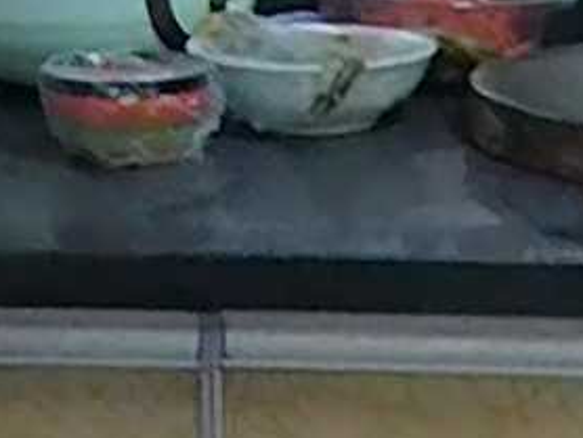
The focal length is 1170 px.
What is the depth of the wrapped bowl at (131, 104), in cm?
77.4
